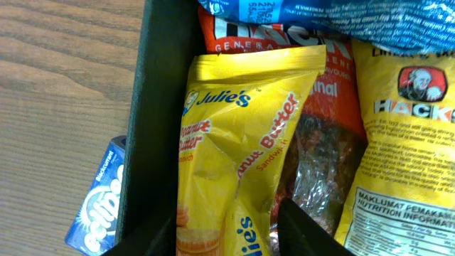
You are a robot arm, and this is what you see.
> Are my fingertips within 5 cm of the blue packet at column 90, row 235?
No.
